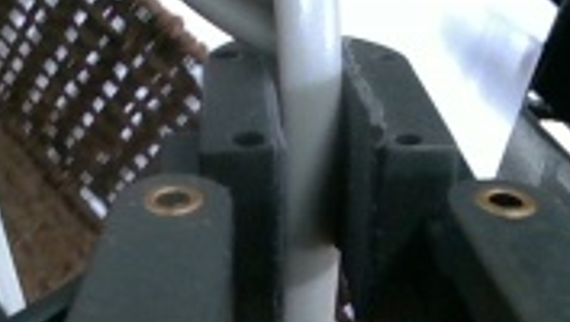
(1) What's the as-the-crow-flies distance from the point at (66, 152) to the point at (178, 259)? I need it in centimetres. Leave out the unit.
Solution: 23.8
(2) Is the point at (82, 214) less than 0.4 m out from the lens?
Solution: yep
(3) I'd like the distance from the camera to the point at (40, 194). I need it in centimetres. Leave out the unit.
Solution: 29.5
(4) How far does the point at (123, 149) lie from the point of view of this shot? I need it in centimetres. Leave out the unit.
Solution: 27.2
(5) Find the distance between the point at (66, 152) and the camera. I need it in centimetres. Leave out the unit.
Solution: 29.3
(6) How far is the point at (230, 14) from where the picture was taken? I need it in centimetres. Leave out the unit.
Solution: 10.9
